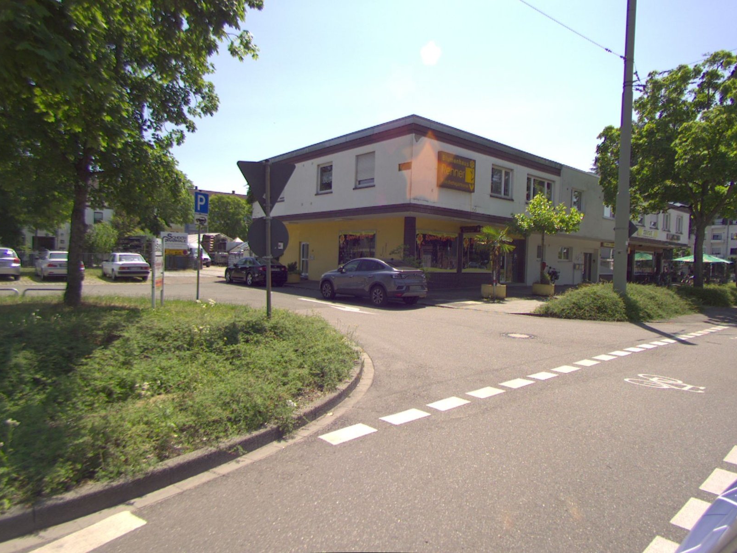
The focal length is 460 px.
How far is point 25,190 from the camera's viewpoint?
11520 mm

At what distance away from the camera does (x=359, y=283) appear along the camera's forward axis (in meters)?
15.8

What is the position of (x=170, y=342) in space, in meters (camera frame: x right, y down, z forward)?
(-2.31, 0.74, 5.33)

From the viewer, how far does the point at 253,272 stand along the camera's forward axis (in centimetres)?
2224

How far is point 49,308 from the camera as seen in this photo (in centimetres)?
1030

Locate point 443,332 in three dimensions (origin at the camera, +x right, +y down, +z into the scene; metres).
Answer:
(1.63, 1.18, 9.98)

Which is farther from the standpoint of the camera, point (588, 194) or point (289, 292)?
point (588, 194)

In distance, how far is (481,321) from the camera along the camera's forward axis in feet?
38.7

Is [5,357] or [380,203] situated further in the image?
[380,203]

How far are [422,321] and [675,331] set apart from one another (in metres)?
6.34

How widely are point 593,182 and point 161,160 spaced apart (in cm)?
2498

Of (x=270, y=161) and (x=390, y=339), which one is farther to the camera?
(x=390, y=339)

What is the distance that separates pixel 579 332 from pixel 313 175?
16.1 meters

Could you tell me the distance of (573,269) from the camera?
31.0 m

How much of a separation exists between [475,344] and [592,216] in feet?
75.9

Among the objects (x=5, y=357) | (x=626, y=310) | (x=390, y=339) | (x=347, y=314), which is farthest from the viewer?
(x=626, y=310)

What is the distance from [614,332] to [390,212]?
1095 centimetres

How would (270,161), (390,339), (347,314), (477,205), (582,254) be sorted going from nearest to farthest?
(270,161), (390,339), (347,314), (477,205), (582,254)

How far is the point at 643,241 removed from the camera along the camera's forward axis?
37742 millimetres

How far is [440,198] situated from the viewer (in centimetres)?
1918

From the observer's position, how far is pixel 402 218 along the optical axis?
840 inches

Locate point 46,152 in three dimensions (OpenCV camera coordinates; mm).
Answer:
(-7816, -2890, 11013)

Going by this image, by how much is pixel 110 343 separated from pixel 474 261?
21329 mm
